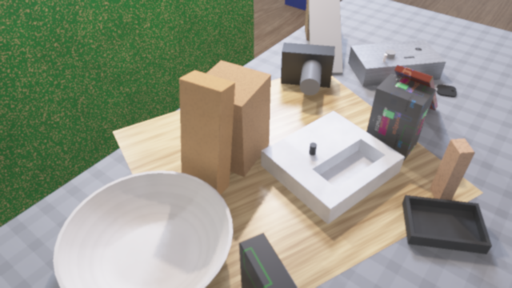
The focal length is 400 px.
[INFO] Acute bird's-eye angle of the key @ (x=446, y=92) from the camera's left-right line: 15 degrees
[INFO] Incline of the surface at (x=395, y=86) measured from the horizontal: 0 degrees
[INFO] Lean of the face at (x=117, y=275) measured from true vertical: 90 degrees
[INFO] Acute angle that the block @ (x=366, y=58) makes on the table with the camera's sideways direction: 9 degrees
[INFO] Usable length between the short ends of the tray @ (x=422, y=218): 6.6 cm
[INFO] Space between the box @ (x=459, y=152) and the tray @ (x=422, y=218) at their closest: 0.5 cm
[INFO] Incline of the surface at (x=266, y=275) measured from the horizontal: 0 degrees
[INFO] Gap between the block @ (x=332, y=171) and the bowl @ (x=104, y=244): 8.0 cm
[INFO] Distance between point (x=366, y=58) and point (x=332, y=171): 22.1 cm
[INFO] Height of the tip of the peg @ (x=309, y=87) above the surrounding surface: 4.8 cm
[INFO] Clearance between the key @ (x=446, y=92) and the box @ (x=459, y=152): 18.5 cm
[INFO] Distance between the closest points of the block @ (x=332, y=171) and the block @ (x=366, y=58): 10.7 cm
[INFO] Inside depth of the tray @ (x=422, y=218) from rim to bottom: 1.0 cm
